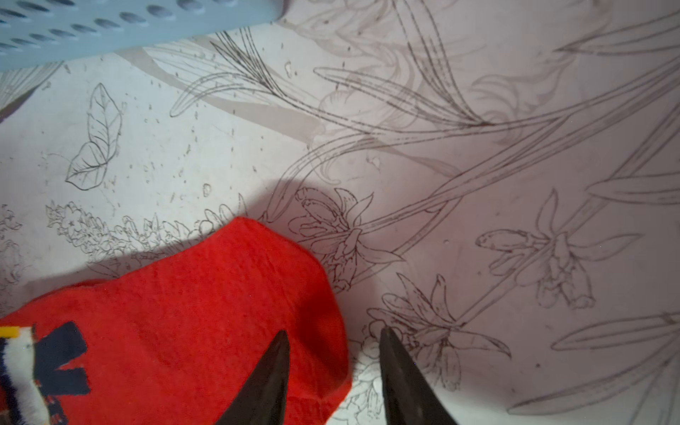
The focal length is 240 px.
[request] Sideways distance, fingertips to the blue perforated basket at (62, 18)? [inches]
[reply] It's 4.5 in left.
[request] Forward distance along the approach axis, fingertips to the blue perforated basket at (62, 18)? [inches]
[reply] It's 2.3 in.
